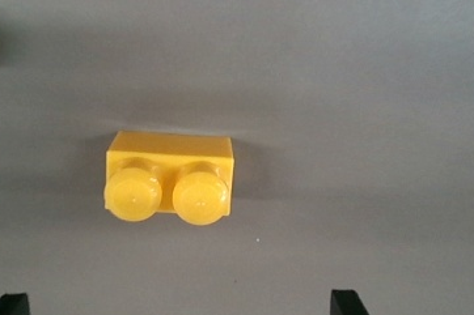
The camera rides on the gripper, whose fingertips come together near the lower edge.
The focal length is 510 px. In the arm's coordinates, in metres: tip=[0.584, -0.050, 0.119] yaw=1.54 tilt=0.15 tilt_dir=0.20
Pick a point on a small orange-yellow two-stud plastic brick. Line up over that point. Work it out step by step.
Small orange-yellow two-stud plastic brick: pixel (165, 173)
Spot straight below the gripper: (187, 207)
Offset right in the image ≈ -0.011 m
Offset up in the image ≈ 0.010 m
Image right, in the arm's axes = (cos(yaw), sin(yaw)) = (cos(1.54), sin(1.54)) = (0.031, 1.000)
Image up, in the arm's axes = (-sin(yaw), cos(yaw)) = (-1.000, 0.031)
Move = offset right * image right + offset up * image up = -0.011 * (0.031, 1.000) + 0.010 * (-1.000, 0.031) = (-0.010, -0.011) m
Target = tip + move = (0.584, -0.050) + (-0.010, -0.011) = (0.574, -0.061) m
Distance to move = sqrt((-0.010)^2 + (-0.011)^2) = 0.015 m
Lined up before moving (within 0.02 m)? 0.015 < 0.02, so yes
